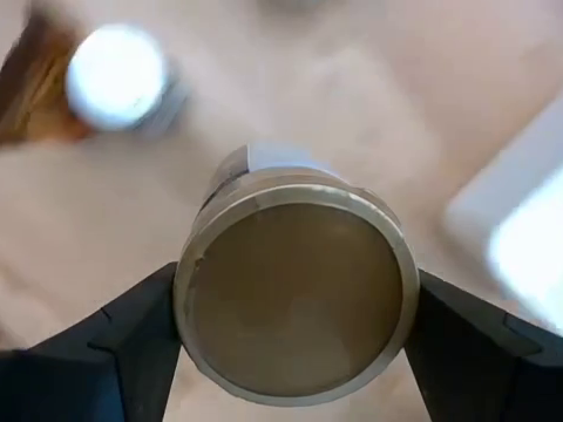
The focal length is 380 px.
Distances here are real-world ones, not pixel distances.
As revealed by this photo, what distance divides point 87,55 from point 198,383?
285 millimetres

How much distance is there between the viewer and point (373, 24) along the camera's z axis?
0.980 feet

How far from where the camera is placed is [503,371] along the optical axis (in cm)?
6.5

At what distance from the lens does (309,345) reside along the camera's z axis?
3.61 inches

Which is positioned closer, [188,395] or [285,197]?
[285,197]

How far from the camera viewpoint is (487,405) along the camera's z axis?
7.0 cm

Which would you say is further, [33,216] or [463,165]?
[463,165]

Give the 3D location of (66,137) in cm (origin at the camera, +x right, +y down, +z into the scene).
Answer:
(-16.5, -5.6, 28.0)

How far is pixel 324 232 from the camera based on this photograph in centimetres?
8.5

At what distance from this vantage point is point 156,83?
0.626 ft

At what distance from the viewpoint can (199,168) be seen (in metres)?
0.302

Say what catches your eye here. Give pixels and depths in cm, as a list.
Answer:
- round tan-topped cardboard tub (291, 292): 8.8 cm

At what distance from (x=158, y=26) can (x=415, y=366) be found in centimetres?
28.3

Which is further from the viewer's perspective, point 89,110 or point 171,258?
point 171,258

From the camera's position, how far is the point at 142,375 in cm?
6.6

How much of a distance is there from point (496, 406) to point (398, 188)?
273mm

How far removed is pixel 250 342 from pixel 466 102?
1.003ft

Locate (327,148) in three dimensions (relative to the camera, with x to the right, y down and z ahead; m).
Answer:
(0.037, -0.051, 0.313)
